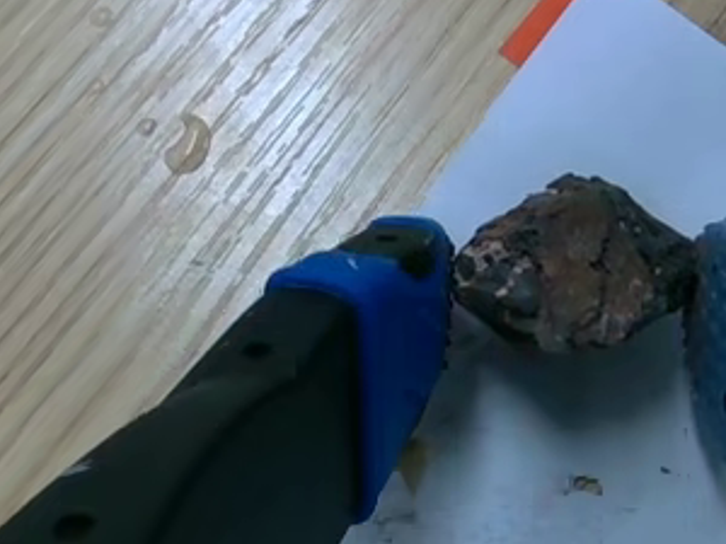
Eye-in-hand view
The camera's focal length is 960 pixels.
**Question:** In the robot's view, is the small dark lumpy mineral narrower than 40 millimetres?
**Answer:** Yes.

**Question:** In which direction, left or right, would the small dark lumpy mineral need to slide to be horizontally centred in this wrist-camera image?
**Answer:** left

